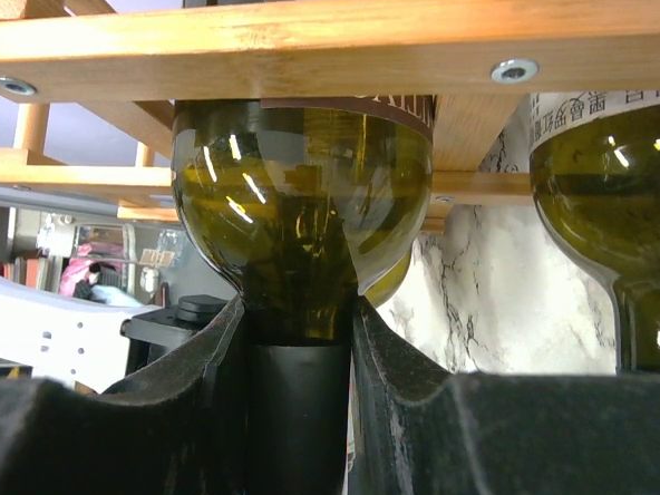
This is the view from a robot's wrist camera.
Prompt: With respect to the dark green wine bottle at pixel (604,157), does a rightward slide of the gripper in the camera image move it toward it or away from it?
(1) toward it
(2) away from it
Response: 1

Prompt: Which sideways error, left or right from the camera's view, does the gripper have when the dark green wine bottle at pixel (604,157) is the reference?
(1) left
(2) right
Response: 1

